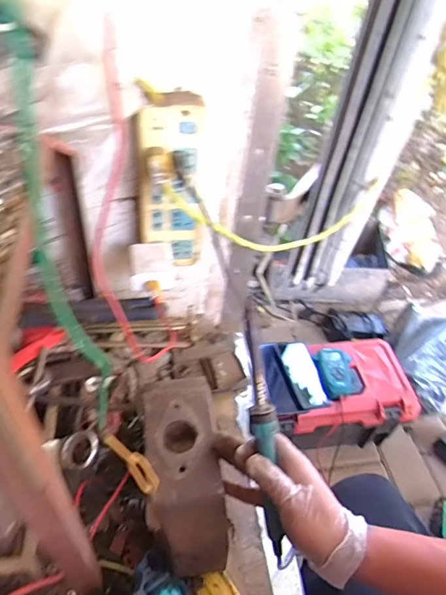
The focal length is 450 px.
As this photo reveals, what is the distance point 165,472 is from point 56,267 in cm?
32.0

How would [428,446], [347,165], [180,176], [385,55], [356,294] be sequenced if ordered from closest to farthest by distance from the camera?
[180,176]
[385,55]
[347,165]
[428,446]
[356,294]

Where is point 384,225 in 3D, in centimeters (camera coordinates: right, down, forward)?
(53.9, -24.1, 150.7)

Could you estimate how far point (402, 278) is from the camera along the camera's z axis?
1470mm

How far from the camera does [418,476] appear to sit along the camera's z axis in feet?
3.236

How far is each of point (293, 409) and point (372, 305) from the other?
0.576 meters

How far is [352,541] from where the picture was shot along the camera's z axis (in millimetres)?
389

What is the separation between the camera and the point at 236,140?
562mm

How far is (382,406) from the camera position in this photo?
0.894 metres

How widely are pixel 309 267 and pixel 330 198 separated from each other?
150mm

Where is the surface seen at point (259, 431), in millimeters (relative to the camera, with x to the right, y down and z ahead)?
(34, 124, 421)

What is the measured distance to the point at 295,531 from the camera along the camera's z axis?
1.295 feet

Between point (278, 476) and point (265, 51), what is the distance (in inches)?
16.99

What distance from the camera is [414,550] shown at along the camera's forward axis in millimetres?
388

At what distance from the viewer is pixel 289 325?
1.235 m

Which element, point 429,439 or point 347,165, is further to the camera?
point 429,439

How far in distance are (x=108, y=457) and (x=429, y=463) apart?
2.492 ft

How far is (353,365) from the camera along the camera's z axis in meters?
0.940

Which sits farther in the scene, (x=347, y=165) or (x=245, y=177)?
(x=347, y=165)

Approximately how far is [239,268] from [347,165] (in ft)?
0.755

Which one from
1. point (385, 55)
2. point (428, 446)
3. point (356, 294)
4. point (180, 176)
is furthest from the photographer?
point (356, 294)

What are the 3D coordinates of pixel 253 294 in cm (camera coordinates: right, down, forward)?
(8.8, -0.8, 130.2)

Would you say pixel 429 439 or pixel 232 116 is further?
pixel 429 439
